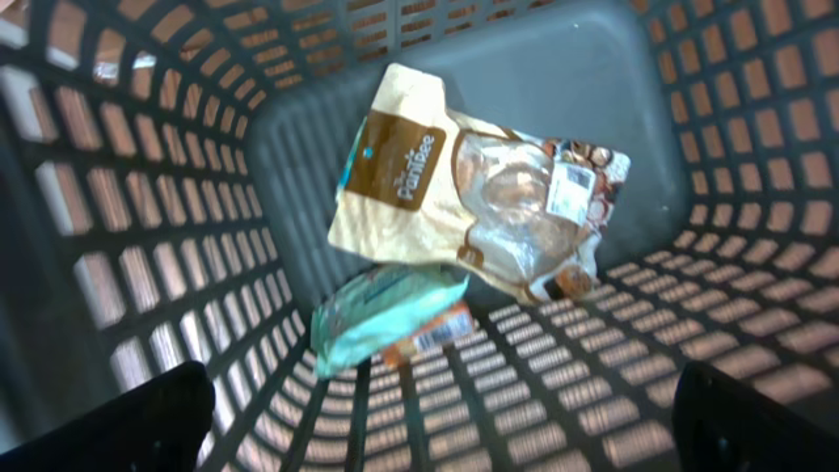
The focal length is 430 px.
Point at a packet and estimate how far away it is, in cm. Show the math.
Location: (467, 194)
Opposite edges: (351, 151), (603, 232)
Size in pixels = √((603 − 351)² + (232 − 151)²) = 265 px
Physical size ≈ 22.2 cm
Distance from the camera = focal length × physical size ÷ size in pixels = 430 × 22.2 ÷ 265 = 36.0 cm
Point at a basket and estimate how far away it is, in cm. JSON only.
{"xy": [185, 104], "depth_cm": 25.5}
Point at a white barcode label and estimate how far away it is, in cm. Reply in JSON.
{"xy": [572, 181], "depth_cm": 35.4}
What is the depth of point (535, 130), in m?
0.375
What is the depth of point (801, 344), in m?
0.209
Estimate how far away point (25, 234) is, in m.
0.133
